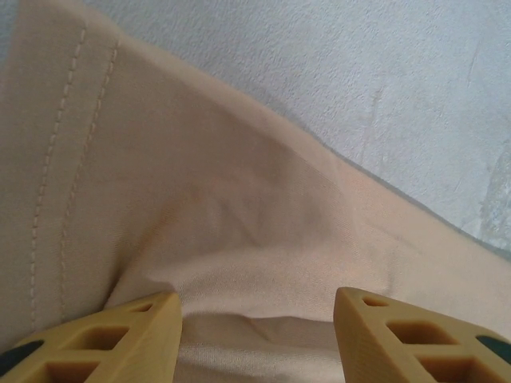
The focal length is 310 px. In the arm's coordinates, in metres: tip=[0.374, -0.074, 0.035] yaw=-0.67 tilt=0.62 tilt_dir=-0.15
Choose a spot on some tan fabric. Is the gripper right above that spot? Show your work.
Tan fabric: pixel (152, 179)
Spot straight below the gripper: (229, 281)
Gap right in the image ≈ -0.024 m
Gap up in the image ≈ 0.037 m
Image right, in the arm's axes = (cos(yaw), sin(yaw)) = (cos(-0.67), sin(-0.67)) = (0.784, -0.621)
Image up, in the arm's axes = (-sin(yaw), cos(yaw)) = (0.621, 0.784)
Move = gap right × image right + gap up × image up = -0.024 × (0.784, -0.621) + 0.037 × (0.621, 0.784) = (0.004, 0.044) m
New position = tip + move = (0.374, -0.074) + (0.004, 0.044) = (0.378, -0.030) m
Length of the move = √(0.004² + 0.044²) = 0.044 m
Lined up (within 0.02 m)? 0.044 ≥ 0.02, so no
